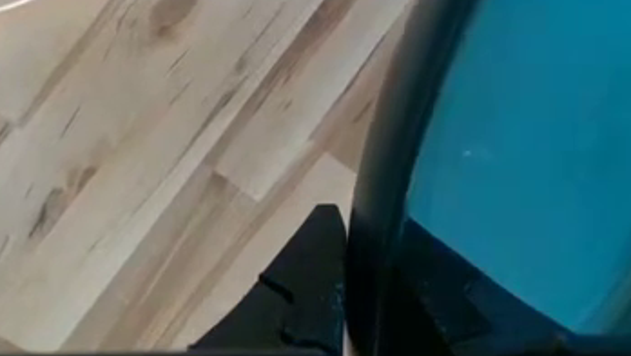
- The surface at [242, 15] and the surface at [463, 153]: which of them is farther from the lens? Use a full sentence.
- Of the surface at [242, 15] and the surface at [463, 153], the one with the larger depth is the surface at [242, 15].
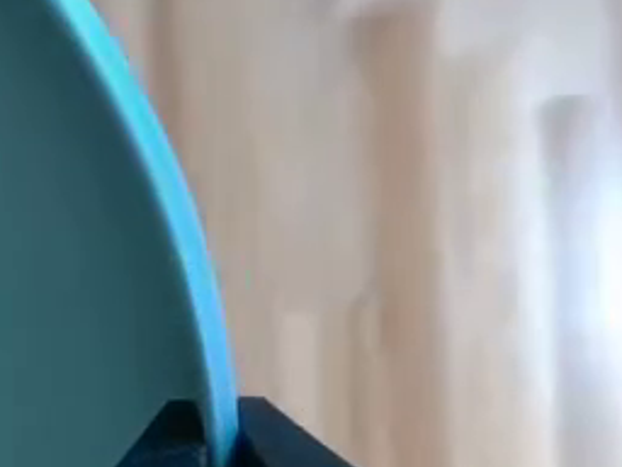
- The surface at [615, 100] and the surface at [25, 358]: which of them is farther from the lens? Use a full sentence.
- Of the surface at [615, 100] and the surface at [25, 358], the one with the larger depth is the surface at [615, 100].
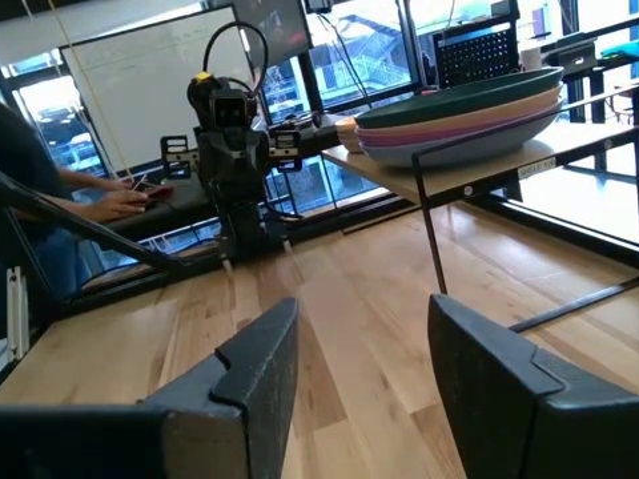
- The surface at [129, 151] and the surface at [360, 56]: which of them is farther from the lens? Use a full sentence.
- Of the surface at [129, 151] and the surface at [360, 56], the one with the larger depth is the surface at [360, 56].
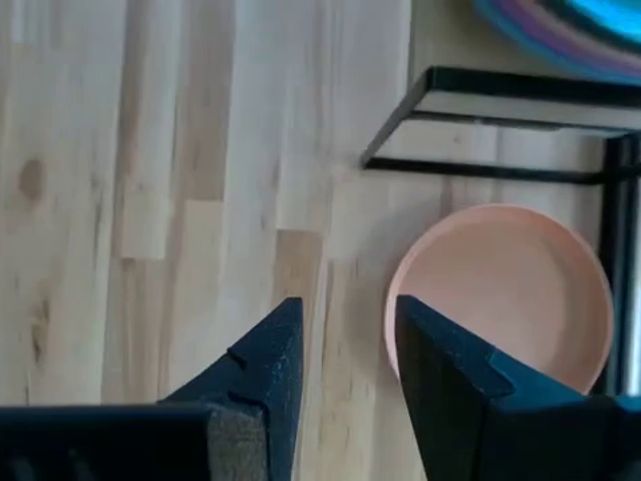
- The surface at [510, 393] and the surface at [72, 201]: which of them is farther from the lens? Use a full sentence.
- Of the surface at [510, 393] and the surface at [72, 201], the one with the larger depth is the surface at [72, 201].
